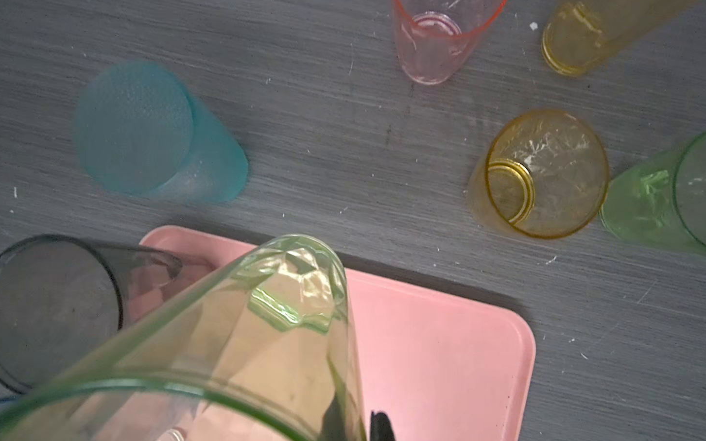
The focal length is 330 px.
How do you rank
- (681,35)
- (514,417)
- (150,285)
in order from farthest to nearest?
(681,35) > (514,417) > (150,285)

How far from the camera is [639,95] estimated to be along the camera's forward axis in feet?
0.99

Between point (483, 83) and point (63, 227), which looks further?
point (63, 227)

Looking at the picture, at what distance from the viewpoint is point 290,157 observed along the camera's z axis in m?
0.33

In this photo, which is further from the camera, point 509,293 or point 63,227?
point 63,227

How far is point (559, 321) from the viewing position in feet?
0.95

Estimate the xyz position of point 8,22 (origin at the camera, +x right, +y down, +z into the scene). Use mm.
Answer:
(-344, -186, 362)

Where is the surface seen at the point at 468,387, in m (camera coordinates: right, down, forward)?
(0.109, 0.148, 0.292)

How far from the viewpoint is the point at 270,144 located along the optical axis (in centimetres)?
32.9

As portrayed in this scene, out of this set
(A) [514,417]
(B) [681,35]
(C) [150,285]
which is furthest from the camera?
(B) [681,35]

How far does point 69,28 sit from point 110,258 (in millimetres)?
295

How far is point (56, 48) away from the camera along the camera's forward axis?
1.168ft

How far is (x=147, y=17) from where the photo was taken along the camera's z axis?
350mm

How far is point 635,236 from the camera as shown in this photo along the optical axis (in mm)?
261

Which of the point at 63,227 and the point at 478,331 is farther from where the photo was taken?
the point at 63,227

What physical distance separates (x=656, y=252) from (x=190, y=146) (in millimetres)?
402

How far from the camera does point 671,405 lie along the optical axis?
0.905 feet

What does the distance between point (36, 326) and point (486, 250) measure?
0.33 metres

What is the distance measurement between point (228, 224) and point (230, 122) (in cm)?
9.3

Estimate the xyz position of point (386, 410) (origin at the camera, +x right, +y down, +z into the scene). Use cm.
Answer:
(3.2, 16.9, 29.7)

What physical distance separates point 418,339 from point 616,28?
0.904ft

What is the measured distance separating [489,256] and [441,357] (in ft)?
0.33

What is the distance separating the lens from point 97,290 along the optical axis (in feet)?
0.62
